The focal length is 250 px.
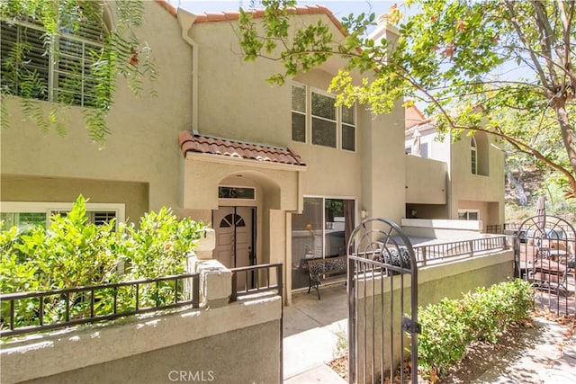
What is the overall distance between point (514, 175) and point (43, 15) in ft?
140

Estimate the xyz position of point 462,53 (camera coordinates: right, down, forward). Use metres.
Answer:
(3.28, -2.61, 4.76)

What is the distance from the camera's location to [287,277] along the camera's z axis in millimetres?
7258

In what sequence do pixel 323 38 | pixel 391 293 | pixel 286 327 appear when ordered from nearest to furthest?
1. pixel 391 293
2. pixel 323 38
3. pixel 286 327

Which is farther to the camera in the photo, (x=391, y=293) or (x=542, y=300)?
(x=542, y=300)

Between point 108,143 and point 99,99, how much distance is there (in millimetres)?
2401

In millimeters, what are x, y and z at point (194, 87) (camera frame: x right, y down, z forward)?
(-2182, -2446, 5914)

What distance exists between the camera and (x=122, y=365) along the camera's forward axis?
247 centimetres

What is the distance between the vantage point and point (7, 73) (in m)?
2.97

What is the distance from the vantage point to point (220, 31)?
639 cm

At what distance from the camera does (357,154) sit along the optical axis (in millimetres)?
9570

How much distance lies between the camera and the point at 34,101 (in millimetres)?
3195

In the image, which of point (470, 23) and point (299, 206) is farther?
point (299, 206)

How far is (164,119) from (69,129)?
1635 millimetres

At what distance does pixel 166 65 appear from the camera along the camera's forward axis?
561cm

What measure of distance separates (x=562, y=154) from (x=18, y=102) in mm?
20462

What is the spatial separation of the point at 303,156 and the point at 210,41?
13.3ft

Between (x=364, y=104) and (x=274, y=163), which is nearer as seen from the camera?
(x=274, y=163)

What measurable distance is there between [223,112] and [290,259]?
175 inches

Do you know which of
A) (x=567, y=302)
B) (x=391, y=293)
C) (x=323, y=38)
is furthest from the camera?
(x=567, y=302)

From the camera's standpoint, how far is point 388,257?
3857mm

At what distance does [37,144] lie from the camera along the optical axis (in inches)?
171

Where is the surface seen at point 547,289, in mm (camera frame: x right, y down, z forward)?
(8373, 3134, 8141)
